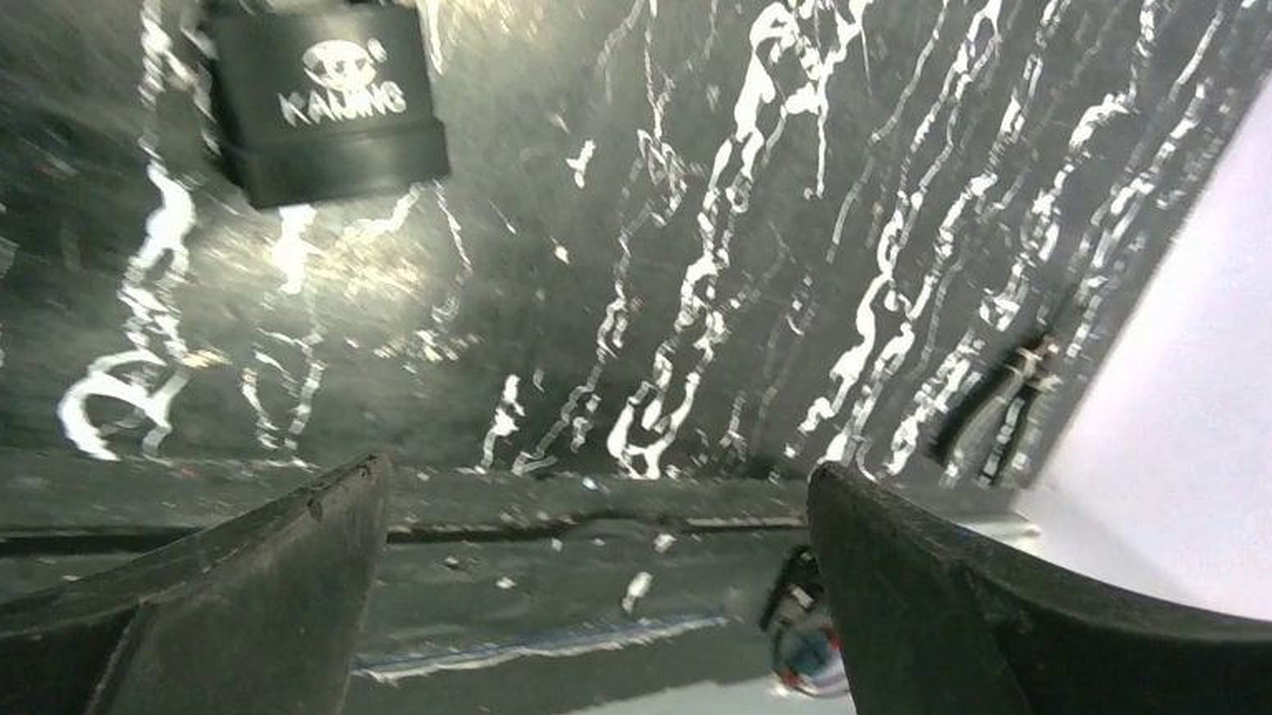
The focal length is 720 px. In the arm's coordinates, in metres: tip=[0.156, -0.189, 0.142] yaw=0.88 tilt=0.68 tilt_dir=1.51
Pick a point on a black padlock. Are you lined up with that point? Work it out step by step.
Black padlock: pixel (319, 73)
Spot straight below the gripper: (392, 291)
Offset right in the picture ~ -0.017 m
Offset up in the picture ~ 0.071 m
Picture right, in the arm's axes = (cos(yaw), sin(yaw)) = (cos(0.88), sin(0.88)) = (0.637, 0.771)
Picture up, in the arm's axes = (-sin(yaw), cos(yaw)) = (-0.771, 0.637)
Move = offset right * picture right + offset up * picture up = -0.017 * (0.637, 0.771) + 0.071 * (-0.771, 0.637) = (-0.066, 0.032) m
Goal = tip + move = (0.156, -0.189) + (-0.066, 0.032) = (0.090, -0.157) m
Distance to move = sqrt((-0.066)**2 + 0.032**2) = 0.073 m
Lined up (within 0.02 m)? 0.073 >= 0.02, so no
